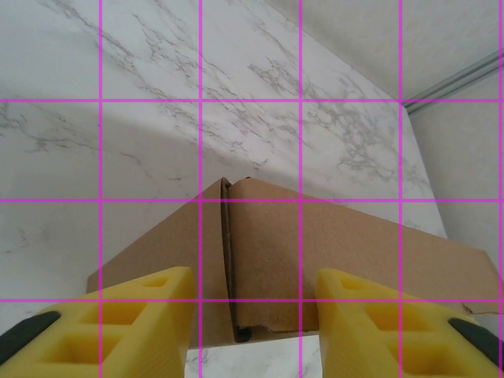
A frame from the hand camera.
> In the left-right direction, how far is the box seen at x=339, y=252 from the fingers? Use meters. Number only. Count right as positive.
0.03
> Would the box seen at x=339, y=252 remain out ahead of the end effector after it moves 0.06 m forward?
no
